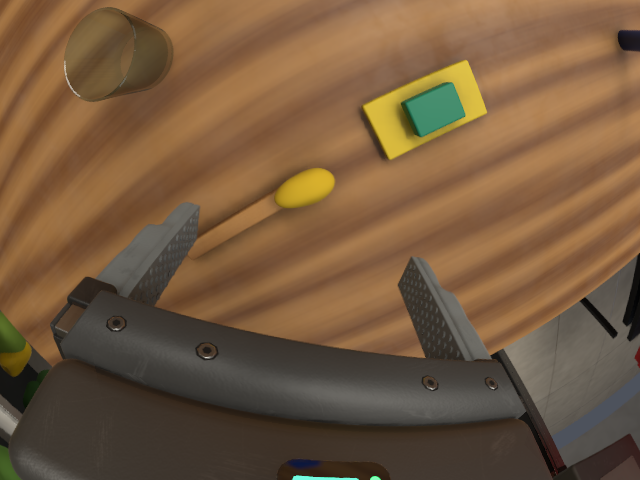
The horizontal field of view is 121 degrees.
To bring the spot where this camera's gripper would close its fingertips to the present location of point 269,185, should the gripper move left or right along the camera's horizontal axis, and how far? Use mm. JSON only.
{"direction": "left", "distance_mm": 35}

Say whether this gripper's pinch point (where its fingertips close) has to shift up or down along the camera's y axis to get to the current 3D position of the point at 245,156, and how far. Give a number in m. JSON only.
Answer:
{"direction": "up", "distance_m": 0.073}

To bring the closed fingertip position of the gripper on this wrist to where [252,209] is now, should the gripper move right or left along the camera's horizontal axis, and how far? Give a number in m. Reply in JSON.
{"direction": "left", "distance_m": 0.049}

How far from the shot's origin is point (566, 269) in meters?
0.310

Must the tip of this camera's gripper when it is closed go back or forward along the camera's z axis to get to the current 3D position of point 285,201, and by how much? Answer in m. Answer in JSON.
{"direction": "forward", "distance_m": 0.072}

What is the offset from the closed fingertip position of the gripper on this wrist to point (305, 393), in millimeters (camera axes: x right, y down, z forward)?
(5, 25, -100)

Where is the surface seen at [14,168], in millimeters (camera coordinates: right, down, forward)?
(-364, -85, 221)

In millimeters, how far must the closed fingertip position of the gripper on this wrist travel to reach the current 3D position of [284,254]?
134

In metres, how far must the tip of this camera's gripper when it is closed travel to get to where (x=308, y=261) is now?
0.137

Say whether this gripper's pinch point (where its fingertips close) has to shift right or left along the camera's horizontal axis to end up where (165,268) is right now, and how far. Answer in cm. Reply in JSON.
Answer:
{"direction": "left", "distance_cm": 5.1}

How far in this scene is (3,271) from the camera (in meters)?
0.287

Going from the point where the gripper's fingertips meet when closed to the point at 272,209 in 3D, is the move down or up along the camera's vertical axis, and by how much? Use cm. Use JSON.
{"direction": "up", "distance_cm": 2.9}

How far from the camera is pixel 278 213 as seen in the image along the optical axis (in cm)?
26.4

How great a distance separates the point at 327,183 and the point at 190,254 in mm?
146

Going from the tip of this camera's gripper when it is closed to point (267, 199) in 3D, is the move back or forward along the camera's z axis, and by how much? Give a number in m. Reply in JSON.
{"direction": "forward", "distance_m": 0.092}

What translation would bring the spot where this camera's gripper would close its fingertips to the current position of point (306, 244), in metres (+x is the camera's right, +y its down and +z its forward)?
(-0.005, 0.000, 0.127)

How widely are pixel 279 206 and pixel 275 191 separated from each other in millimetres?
13

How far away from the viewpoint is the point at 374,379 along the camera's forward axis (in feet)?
0.198

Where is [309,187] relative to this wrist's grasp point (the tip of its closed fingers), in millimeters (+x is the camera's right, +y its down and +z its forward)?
(0, -42, 67)

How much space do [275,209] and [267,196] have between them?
0.042 ft
